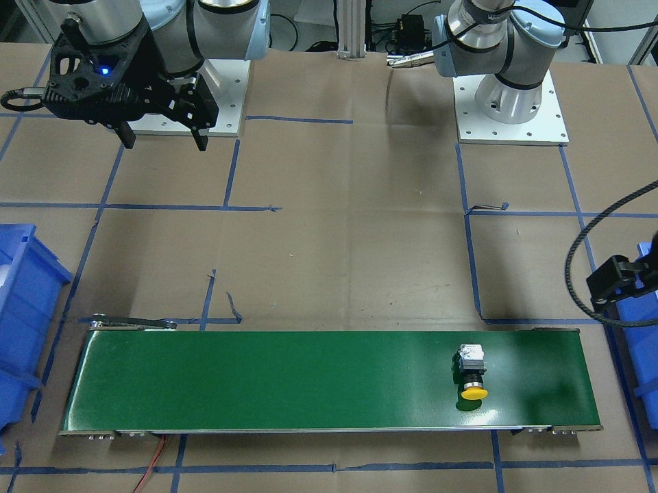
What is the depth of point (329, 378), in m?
0.737
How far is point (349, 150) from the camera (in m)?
1.051
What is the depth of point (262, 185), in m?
0.994
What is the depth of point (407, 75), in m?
1.143
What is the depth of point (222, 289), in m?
0.874
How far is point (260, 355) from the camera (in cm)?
74.7
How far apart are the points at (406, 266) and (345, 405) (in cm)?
30.0
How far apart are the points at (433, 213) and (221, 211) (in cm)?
42.8
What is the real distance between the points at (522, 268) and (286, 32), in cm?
189.3
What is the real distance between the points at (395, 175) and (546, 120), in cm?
38.3
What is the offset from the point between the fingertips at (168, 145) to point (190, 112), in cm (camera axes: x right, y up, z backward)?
4.4, 3.0, 3.9
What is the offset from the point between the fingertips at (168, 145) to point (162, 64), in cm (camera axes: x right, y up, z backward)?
4.2, 6.0, 10.9
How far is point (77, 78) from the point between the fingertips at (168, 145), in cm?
17.8
